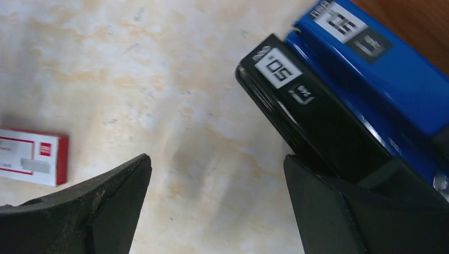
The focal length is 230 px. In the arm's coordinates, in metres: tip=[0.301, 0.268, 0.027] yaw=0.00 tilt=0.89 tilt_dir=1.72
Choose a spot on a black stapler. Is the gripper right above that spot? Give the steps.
Black stapler: at (317, 127)
Spot straight below the gripper: (222, 157)
Gap right in the image ≈ 0.054 m
Gap up in the image ≈ 0.021 m
Image right, in the arm's axes = (cos(yaw), sin(yaw)) = (cos(0.00), sin(0.00)) = (1.000, 0.000)
Image up, in the arm's axes = (-sin(yaw), cos(yaw)) = (0.000, 1.000)
Move = gap right × image right + gap up × image up = 0.054 × (1.000, 0.000) + 0.021 × (0.000, 1.000) = (0.054, 0.021) m
Target = tip + move = (0.301, 0.268) + (0.054, 0.021) = (0.355, 0.289) m
Distance to move = √(0.054² + 0.021²) = 0.058 m
Lined up (within 0.02 m)? 0.058 ≥ 0.02, so no
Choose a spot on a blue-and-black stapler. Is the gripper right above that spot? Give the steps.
Blue-and-black stapler: at (370, 69)
Spot straight below the gripper: (222, 157)
Gap right in the image ≈ 0.076 m
Gap up in the image ≈ 0.047 m
Image right, in the arm's axes = (cos(yaw), sin(yaw)) = (cos(0.00), sin(0.00)) = (1.000, 0.000)
Image up, in the arm's axes = (-sin(yaw), cos(yaw)) = (0.000, 1.000)
Move = gap right × image right + gap up × image up = 0.076 × (1.000, 0.000) + 0.047 × (0.000, 1.000) = (0.076, 0.047) m
Target = tip + move = (0.301, 0.268) + (0.076, 0.047) = (0.377, 0.315) m
Distance to move = √(0.076² + 0.047²) = 0.089 m
Lined up (within 0.02 m)? 0.089 ≥ 0.02, so no
